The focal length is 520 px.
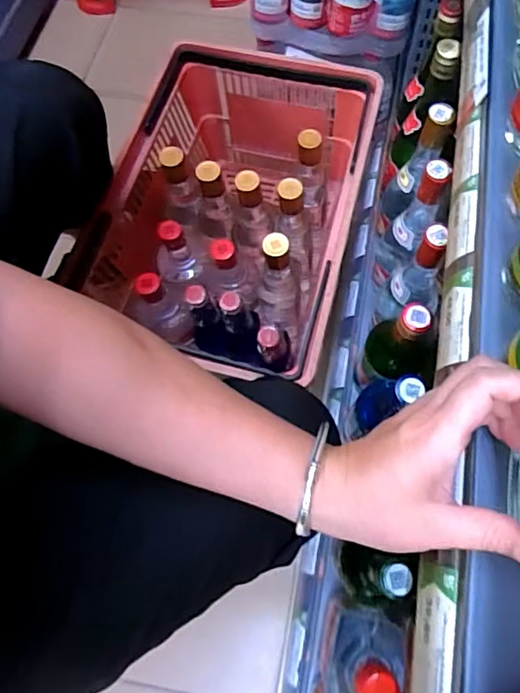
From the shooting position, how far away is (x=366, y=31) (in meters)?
0.70

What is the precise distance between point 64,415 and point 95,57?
1.23 m

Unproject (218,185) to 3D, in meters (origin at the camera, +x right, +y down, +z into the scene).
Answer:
(-0.052, -0.218, 0.672)

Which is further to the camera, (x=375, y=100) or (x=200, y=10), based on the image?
(x=200, y=10)

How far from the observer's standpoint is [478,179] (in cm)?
37.6

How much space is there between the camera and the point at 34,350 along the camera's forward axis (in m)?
0.29

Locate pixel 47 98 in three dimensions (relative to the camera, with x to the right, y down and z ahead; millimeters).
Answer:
(-204, -245, 495)

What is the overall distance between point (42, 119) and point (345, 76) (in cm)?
42.8

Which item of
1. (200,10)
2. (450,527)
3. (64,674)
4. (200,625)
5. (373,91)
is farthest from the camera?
(200,10)

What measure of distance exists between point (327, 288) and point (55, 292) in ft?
1.17

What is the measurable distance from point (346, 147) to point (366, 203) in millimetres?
108

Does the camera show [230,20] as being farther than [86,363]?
Yes

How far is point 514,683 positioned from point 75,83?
0.59m

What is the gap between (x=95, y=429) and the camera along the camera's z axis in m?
0.30

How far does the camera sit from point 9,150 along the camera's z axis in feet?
1.75

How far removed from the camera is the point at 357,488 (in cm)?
28.1

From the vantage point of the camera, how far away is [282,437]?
0.30 m

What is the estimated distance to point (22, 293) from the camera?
0.29 metres

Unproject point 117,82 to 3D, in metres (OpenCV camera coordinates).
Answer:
(-0.353, -0.671, 1.259)

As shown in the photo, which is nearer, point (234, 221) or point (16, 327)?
point (16, 327)

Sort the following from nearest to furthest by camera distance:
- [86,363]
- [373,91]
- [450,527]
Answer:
[450,527]
[86,363]
[373,91]

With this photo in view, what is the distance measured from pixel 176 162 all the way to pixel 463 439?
0.53 m

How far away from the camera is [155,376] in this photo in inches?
11.86
